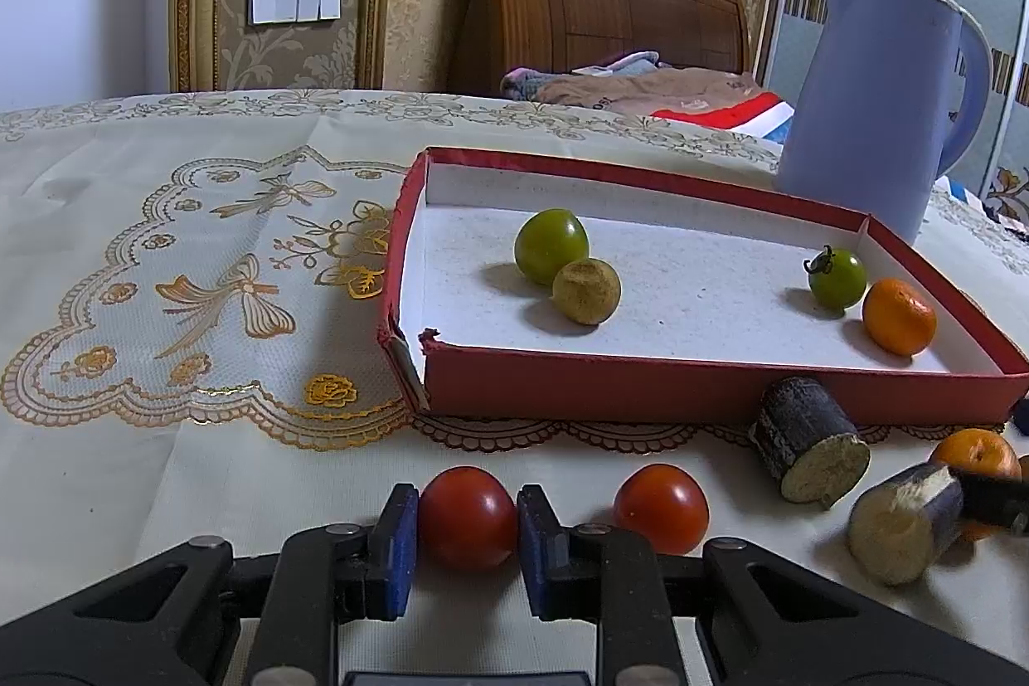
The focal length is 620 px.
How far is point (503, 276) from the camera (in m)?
0.288
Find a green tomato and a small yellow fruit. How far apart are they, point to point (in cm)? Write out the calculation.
Green tomato: at (553, 239), depth ~ 26.9 cm
Small yellow fruit: at (585, 291), depth ~ 24.9 cm
Offset in the image plane ~ 2.7 cm
Depth offset = 26.9 - 24.9 = 2.0 cm
Distance = sqrt(offset in the image plane**2 + depth offset**2) = sqrt(2.7**2 + 2.0**2) = 3.4 cm
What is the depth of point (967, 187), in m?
2.497
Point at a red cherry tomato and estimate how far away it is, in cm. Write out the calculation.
Position in the image: (465, 508)
Edge pixels: (467, 467), (467, 570)
Size in pixels = 570 - 467 = 103 px
Real size ~ 2.5 cm
Distance from the camera = focal length * real size / size in pixels = 620 * 2.5 / 103 = 15.0 cm
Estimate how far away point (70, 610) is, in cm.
6.6
